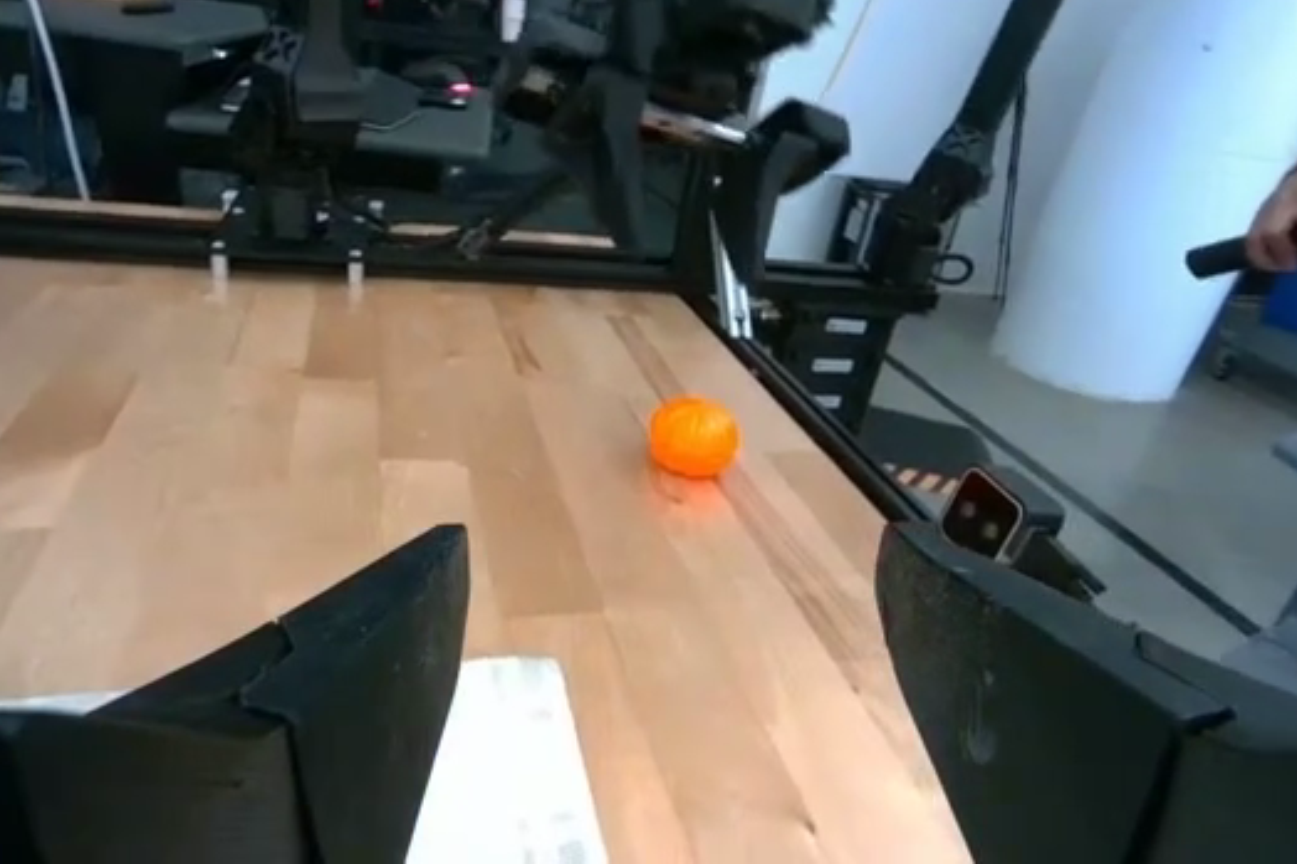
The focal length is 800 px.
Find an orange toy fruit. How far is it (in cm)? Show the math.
Location: (694, 439)
Edge pixels: (652, 427), (736, 448)
Size in the image = sqrt((736 - 652)**2 + (448 - 427)**2) = 87 px
Real size ~ 5.0 cm
Depth = focal length * real size / size in the image = 800 * 5.0 / 87 = 46.0 cm
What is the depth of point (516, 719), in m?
0.285
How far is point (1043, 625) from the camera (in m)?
0.073
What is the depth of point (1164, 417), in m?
3.301
